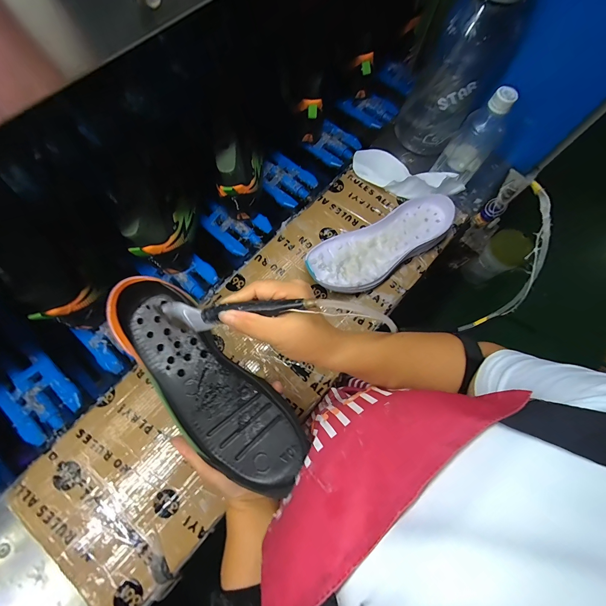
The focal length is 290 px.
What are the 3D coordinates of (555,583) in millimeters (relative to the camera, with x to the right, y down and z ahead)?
(117, 129, 136)

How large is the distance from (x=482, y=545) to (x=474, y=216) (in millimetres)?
555

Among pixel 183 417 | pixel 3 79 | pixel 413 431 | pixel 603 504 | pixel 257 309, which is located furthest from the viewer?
pixel 3 79

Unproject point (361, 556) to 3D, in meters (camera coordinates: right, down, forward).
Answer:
(0.036, 0.155, 0.180)

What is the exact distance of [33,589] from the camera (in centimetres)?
35.9

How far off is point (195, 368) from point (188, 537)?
9.03 inches

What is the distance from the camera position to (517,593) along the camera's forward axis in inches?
5.48

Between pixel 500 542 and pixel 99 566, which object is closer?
pixel 500 542

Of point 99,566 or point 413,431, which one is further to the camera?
point 99,566

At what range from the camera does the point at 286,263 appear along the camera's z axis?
0.501m

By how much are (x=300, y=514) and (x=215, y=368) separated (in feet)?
0.559

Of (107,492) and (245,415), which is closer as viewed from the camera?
(245,415)

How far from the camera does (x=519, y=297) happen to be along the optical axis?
0.437 m

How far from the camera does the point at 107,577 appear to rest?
1.179 ft

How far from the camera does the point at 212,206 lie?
0.584m

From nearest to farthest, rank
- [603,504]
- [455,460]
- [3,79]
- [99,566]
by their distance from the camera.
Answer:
[603,504]
[455,460]
[99,566]
[3,79]

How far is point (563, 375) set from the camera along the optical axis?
236 millimetres

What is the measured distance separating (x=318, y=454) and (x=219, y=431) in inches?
5.07

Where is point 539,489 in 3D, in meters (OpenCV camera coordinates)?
(0.131, 0.103, 0.163)

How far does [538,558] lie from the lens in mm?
144

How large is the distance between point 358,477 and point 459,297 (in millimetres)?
617

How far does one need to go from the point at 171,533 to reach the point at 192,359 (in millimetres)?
239

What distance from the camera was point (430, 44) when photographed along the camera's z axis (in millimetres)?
575
